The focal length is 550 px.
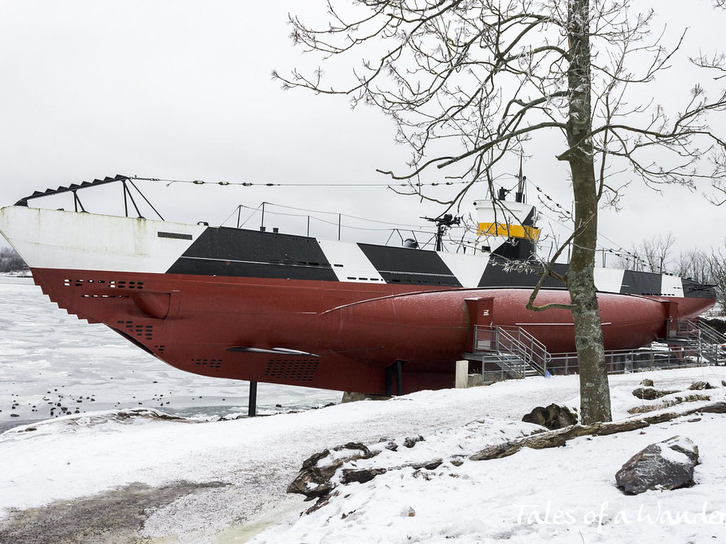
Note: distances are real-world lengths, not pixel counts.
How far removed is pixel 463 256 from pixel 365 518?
14.2 metres

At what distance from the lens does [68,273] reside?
12.6 meters

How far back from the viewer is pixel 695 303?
2752 cm

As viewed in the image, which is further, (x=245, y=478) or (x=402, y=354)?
(x=402, y=354)

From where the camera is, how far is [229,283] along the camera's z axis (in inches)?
544

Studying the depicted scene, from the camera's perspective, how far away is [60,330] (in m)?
37.9

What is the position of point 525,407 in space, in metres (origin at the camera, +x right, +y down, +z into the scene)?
(2.96, 2.47, 10.07)

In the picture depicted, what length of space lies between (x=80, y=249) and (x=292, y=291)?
503cm

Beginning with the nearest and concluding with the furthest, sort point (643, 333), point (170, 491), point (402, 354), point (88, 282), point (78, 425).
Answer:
point (170, 491), point (78, 425), point (88, 282), point (402, 354), point (643, 333)

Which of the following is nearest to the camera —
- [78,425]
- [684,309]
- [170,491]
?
[170,491]

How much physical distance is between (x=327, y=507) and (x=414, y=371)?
39.6 feet

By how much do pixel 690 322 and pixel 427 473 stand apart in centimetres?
2274

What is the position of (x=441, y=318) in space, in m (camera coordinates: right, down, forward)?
(2.28, 1.37, 16.18)

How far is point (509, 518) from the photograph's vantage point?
155 inches

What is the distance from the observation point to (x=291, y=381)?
15.2 metres

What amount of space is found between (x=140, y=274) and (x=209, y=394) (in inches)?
294

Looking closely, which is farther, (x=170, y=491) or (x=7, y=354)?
(x=7, y=354)

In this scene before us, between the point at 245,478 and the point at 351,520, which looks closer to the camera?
the point at 351,520

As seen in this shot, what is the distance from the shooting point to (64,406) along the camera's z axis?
52.2 feet

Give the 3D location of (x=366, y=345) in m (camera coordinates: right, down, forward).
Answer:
(0.11, 2.03, 15.37)

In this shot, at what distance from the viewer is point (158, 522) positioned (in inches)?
218

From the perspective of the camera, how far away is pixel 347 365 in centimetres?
1571

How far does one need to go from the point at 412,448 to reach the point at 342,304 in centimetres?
871
